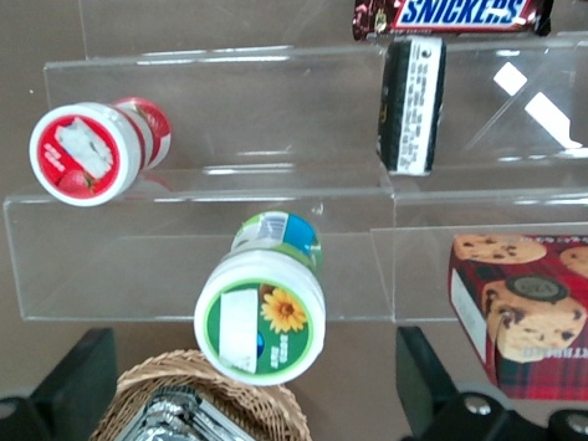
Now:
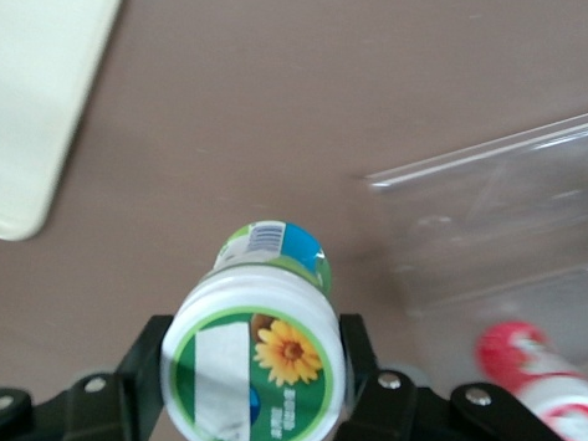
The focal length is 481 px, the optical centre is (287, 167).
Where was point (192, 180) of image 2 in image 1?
out of view
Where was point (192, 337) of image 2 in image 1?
moved
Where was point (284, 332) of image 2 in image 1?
moved
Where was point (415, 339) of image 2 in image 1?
hidden
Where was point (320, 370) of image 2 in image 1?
moved
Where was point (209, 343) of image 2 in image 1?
moved
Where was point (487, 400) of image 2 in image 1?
on the gripper
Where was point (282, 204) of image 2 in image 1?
out of view
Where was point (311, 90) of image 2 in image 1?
out of view
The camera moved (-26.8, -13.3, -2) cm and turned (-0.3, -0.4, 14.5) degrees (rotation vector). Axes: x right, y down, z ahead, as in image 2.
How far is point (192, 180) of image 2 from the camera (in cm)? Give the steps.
Same point in image 1: out of view, so can't triangulate
Depth by eye ≈ 42.2 cm
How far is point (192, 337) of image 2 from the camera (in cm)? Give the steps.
Same point in image 1: it moved, so can't triangulate
Depth by eye ≈ 13.2 cm
